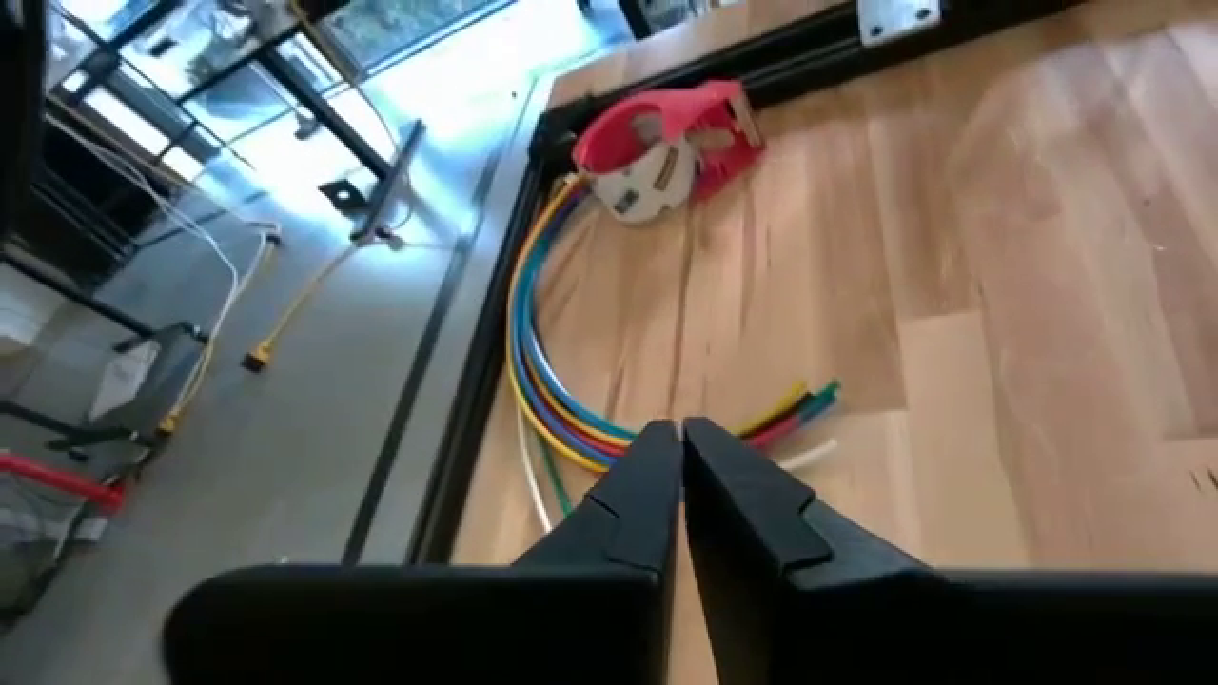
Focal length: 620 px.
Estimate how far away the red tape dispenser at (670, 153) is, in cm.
47.6
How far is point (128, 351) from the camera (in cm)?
280.6
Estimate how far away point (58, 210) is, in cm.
343.8
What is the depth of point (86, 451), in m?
2.66
